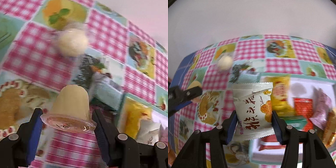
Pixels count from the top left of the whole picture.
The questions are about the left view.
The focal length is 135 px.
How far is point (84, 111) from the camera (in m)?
0.11
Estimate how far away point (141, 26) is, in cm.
37.0
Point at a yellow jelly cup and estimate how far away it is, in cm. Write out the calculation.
Location: (72, 104)
Opposite edges: (41, 118), (89, 105)
Span in the image = √((89 − 41)² + (118 − 105)²) = 50 px
Real span ≈ 4.1 cm
Depth = focal length × real span ÷ span in the image = 135 × 4.1 ÷ 50 = 11.1 cm
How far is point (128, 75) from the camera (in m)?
0.30
